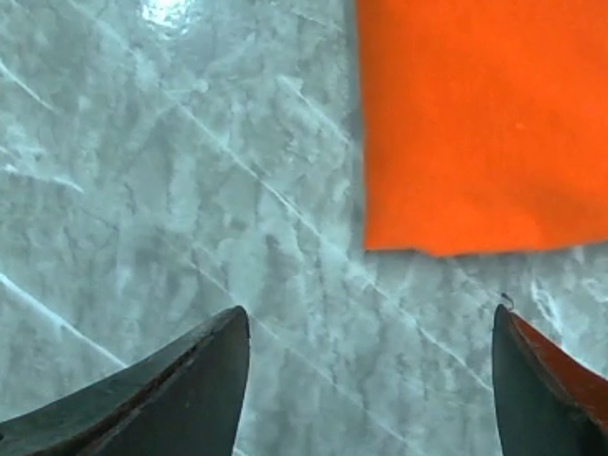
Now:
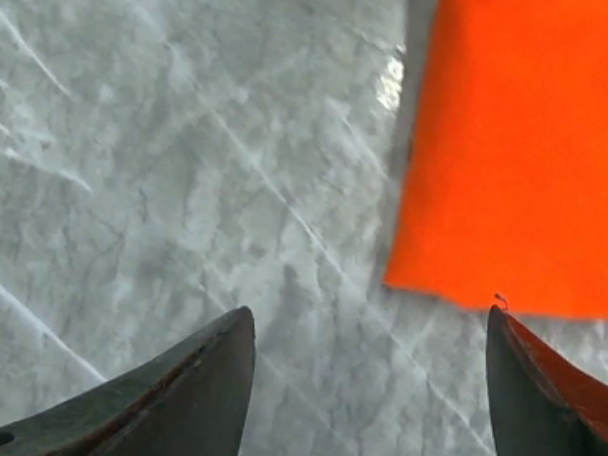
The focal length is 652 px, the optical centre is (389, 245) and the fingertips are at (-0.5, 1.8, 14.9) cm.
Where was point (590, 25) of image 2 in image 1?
out of view
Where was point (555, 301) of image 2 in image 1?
[528, 235]
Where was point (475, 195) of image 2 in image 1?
[426, 141]
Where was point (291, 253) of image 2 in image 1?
[270, 223]
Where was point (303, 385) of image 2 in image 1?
[300, 346]
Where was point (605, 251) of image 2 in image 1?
[562, 176]
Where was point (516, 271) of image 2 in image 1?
[482, 212]
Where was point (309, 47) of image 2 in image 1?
[256, 32]
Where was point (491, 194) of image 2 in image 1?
[441, 139]
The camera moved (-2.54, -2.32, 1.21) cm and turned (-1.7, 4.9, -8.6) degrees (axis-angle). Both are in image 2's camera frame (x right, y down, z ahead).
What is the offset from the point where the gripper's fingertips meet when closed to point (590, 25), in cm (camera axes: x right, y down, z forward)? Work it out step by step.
Same point in image 1: out of view, so can't triangulate
Depth by eye ≈ 18.2 cm
Right of the camera = (x - centre x) × depth / focal length = (590 - 389) × 18.2 / 652 = 5.6 cm
Down from the camera = (y - centre y) × depth / focal length = (25 - 245) × 18.2 / 652 = -6.1 cm
Offset = (right, down, depth) - fingertips = (5.6, -6.1, 18.2) - (-0.5, 1.8, 14.9) = (6.1, -7.9, 3.3) cm
Is that point where the fingertips would close? no
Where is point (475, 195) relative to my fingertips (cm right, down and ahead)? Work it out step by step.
Same point in image 1: (426, 141)
Lens distortion: small
With the camera's turn undone = (426, 141) rotated by (1.7, -4.9, 8.6) degrees = (387, 124)
Disparity in x = 387 - 475 = -88 px
Pixels from centre = 387 - 389 = -2 px
Depth = (focal length × move right - pixels from centre × move ahead) / disparity = (652 × (-2.54) - (-2) × 1.21) / (-88) = (-1656.08 - (-2.42)) / (-88) = -1653.66 / (-88) = 18.8 cm
Right of the camera = (x - centre x) × depth / focal length = (475 - 389) × 18.8 / 652 = 2.5 cm
Down from the camera = (y - centre y) × depth / focal length = (195 - 245) × 18.8 / 652 = -1.4 cm
Offset = (right, down, depth) - fingertips = (2.5, -1.4, 18.8) - (-0.5, 1.8, 14.9) = (3.0, -3.2, 3.9) cm
Is that point where the fingertips would close? no
